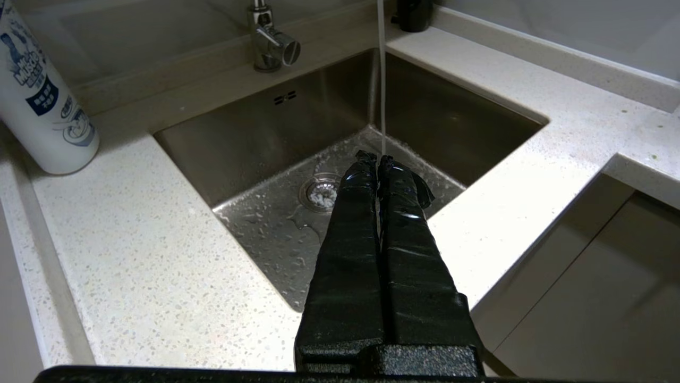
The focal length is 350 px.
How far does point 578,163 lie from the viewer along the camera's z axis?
18.26 inches

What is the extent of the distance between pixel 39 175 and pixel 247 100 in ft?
1.057

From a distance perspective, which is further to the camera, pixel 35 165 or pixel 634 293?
pixel 634 293

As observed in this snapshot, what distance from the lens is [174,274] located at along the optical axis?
0.352 m

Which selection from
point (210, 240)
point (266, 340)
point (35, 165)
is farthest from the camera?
point (35, 165)

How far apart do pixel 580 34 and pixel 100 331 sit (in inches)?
32.56

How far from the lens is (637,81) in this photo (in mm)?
570

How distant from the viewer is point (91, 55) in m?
0.527

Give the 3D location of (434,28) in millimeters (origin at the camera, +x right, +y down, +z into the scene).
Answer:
(217, -389, 797)

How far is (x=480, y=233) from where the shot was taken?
389 mm

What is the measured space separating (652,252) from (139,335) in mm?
708

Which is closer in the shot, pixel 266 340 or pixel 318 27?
pixel 266 340

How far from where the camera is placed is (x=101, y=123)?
0.538 m

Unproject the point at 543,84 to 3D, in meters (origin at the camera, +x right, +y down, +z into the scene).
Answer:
(0.363, -0.201, 0.615)

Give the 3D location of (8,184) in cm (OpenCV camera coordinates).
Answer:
(-38.9, -1.5, 40.0)

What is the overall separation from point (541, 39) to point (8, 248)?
85.7cm

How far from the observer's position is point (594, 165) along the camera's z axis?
46.4 centimetres

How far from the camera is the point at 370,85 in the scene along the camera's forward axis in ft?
2.620

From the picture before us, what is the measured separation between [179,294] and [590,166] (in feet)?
1.734

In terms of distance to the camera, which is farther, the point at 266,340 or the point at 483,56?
the point at 483,56

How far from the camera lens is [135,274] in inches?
13.95

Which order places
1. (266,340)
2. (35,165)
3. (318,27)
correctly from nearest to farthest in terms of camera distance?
(266,340) < (35,165) < (318,27)

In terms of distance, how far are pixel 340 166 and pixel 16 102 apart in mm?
545
